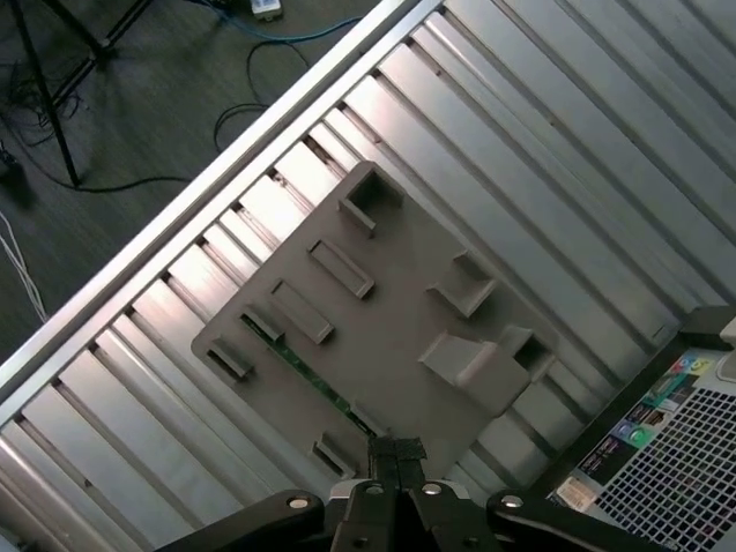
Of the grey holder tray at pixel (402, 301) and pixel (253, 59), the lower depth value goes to the grey holder tray at pixel (402, 301).
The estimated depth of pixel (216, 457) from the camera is 14.1 inches.
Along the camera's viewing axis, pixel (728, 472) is 9.9 inches out.
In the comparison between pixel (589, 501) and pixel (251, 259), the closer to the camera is pixel (589, 501).
